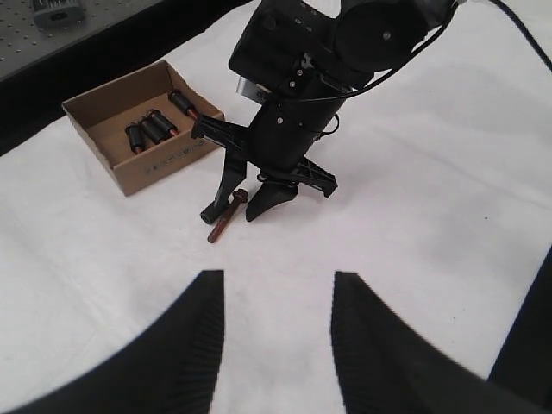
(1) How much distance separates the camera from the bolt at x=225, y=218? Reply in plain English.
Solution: That's 18.6 inches.
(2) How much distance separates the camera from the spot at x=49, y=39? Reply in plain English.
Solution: That's 23.5 inches.
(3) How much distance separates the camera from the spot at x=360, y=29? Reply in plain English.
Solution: That's 12.0 inches.
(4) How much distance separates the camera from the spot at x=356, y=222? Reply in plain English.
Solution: That's 18.6 inches.
